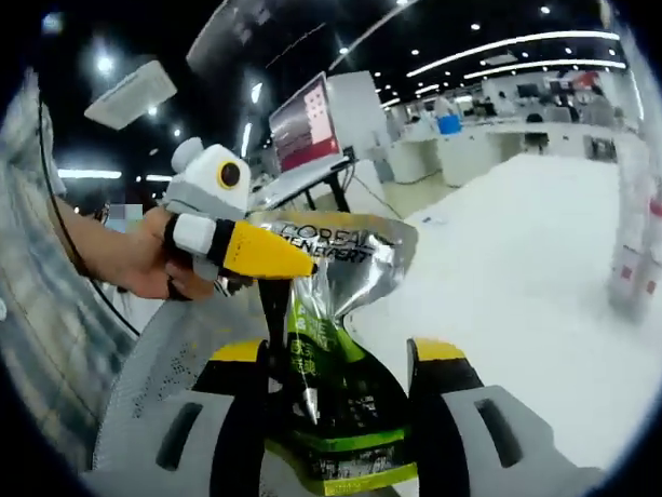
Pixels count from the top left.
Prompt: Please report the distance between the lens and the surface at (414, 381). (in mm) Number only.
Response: 74

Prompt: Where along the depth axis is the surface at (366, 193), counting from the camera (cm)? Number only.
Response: 208.7

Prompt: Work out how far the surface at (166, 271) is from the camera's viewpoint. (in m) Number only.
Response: 0.174

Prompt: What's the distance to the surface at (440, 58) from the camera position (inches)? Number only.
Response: 137.0

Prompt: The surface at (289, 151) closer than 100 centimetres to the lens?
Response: yep

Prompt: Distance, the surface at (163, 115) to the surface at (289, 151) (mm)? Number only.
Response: 3792

